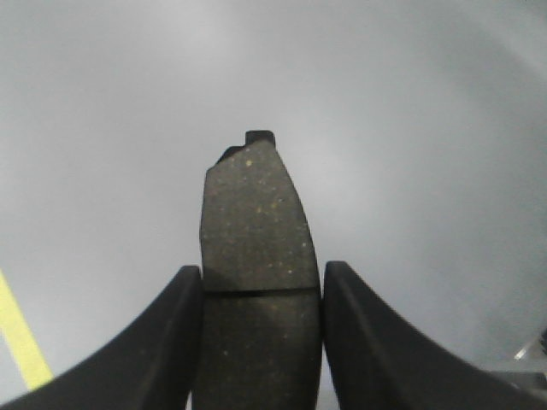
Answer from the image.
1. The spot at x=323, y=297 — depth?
About 4.6 in
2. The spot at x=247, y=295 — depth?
About 4.5 in
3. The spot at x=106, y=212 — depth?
About 46.1 in
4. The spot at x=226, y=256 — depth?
About 4.7 in
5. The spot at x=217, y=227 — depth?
About 4.8 in
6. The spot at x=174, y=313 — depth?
About 3.5 in
